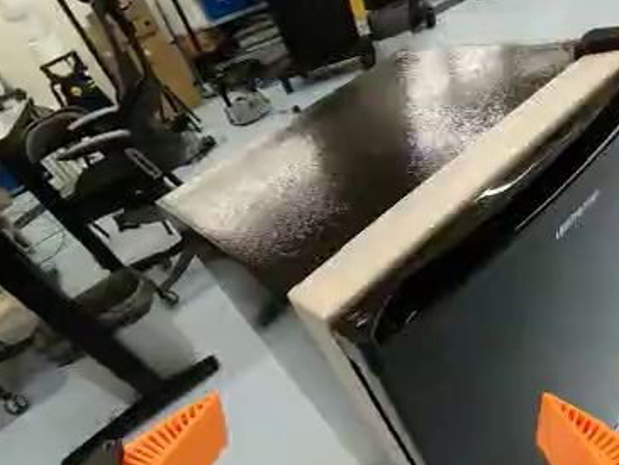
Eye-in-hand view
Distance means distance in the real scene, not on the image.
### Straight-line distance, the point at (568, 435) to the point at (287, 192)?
35.1 cm

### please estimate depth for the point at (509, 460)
41.0 cm

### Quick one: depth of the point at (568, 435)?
12.8 cm

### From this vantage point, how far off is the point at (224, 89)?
450.0 cm

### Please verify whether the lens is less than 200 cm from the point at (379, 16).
nope

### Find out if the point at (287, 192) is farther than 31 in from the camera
nope

